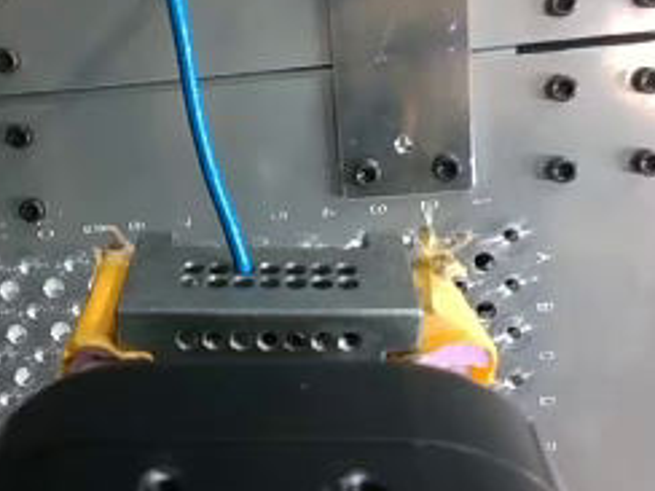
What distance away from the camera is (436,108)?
1.001 feet

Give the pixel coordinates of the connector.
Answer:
[264, 291]

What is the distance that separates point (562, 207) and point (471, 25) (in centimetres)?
7.8

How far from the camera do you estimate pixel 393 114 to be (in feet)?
1.009

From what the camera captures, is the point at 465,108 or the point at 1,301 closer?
the point at 465,108

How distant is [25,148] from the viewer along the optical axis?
32.5cm

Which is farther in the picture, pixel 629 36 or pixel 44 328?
pixel 44 328

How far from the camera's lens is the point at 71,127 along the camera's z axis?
1.055ft

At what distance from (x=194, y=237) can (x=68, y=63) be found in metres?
0.087

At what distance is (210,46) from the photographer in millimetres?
309

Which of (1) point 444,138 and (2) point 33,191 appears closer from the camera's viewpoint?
(1) point 444,138

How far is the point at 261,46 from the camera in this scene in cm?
30.8

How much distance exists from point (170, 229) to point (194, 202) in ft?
0.052

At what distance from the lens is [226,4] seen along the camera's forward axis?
1.000 ft

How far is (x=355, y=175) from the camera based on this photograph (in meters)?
0.311

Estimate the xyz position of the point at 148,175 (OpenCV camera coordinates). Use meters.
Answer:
(-0.073, -0.029, 0.324)

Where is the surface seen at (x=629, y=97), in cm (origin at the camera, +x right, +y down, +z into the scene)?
(11.0, -5.4, 30.3)

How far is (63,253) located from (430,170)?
157mm
